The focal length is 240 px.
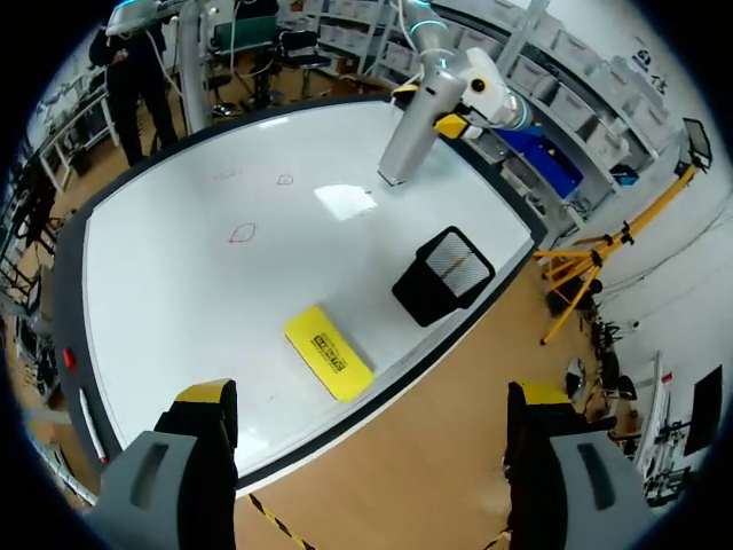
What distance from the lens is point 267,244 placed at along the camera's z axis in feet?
1.019

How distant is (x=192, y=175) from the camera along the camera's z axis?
1.075ft

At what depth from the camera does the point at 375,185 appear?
408mm

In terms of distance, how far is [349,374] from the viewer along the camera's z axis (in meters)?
0.243

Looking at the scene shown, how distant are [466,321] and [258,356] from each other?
0.291 metres

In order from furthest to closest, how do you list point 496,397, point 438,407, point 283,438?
point 496,397
point 438,407
point 283,438

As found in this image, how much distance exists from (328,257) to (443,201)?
25.8 centimetres

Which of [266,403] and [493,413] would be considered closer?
[266,403]

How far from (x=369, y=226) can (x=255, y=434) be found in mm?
327

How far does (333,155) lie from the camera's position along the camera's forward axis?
0.421m

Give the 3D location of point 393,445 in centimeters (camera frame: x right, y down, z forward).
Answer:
(9.4, 74.5, 90.9)

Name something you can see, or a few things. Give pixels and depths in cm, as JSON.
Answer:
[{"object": "eraser", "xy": [328, 352], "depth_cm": 24.8}]

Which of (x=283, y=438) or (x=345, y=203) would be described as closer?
(x=283, y=438)

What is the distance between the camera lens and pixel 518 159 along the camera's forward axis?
1.501 meters

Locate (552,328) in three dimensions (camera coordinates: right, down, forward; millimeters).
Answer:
(1225, 324, 1288)

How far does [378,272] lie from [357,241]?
56 mm

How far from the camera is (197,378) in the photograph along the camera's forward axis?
0.216 m

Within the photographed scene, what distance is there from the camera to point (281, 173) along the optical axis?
1.218ft
